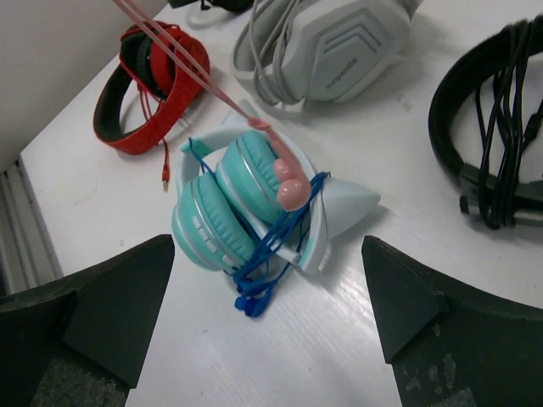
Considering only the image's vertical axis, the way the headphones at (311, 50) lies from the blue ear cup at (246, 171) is up.
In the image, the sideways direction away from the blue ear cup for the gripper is right.
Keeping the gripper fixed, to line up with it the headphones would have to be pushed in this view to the left.
